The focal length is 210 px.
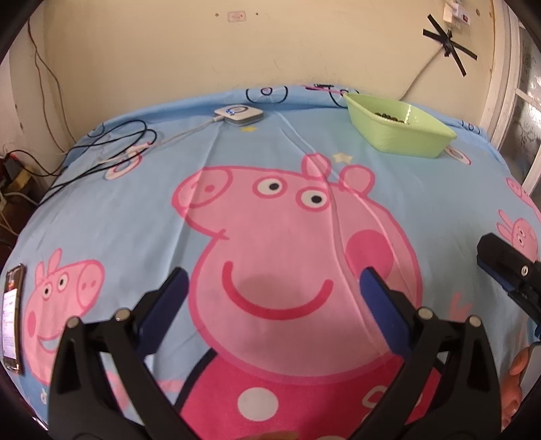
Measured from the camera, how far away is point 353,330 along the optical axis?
0.109 metres

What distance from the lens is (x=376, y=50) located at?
29.6 cm

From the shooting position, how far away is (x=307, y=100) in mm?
350

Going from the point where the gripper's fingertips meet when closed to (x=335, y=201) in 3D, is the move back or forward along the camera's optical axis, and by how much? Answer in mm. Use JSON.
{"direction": "forward", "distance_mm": 57}

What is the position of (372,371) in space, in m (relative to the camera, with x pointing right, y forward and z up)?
(0.059, 0.088, -0.092)

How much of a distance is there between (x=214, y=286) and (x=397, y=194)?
0.643ft

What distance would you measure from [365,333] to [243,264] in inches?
3.78

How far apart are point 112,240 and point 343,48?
19.34 inches

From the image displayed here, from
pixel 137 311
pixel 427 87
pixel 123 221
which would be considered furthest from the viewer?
pixel 427 87

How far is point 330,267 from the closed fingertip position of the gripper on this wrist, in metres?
0.043

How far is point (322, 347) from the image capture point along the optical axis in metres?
0.104

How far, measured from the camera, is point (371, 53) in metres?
0.303

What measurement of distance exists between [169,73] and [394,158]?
442 mm

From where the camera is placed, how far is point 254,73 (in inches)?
13.56

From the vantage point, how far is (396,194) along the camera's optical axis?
7.58 inches

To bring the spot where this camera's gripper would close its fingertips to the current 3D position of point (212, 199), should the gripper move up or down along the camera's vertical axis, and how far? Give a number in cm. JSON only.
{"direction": "up", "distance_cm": 5.0}

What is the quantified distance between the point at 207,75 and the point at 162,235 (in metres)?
0.346

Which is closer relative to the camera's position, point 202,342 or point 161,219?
point 202,342

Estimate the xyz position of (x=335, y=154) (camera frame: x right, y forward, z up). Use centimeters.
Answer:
(7.9, 24.6, 7.7)

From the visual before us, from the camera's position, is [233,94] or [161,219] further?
[233,94]

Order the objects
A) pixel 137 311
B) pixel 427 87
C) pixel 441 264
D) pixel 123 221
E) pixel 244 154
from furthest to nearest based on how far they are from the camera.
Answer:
pixel 427 87
pixel 244 154
pixel 123 221
pixel 441 264
pixel 137 311

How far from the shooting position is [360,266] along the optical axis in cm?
14.0

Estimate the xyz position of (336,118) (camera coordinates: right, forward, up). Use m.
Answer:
(0.113, 0.332, 0.175)

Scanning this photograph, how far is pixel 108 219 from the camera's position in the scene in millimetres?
179

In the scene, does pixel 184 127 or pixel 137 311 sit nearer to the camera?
pixel 137 311

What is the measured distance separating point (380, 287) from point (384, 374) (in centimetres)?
6.4

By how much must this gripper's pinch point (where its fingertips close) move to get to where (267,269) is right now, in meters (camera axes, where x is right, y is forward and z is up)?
(-0.004, 0.013, -0.002)
